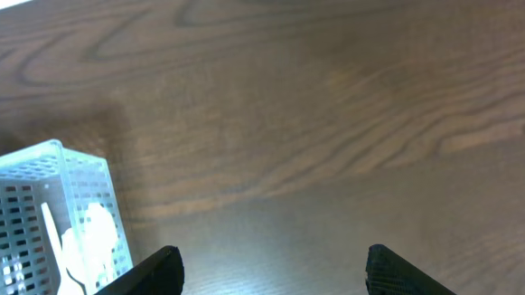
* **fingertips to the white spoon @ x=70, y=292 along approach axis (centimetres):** 19.4
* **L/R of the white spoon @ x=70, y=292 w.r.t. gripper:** left
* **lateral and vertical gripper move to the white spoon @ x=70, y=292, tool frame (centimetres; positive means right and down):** (-25.5, 23.4)
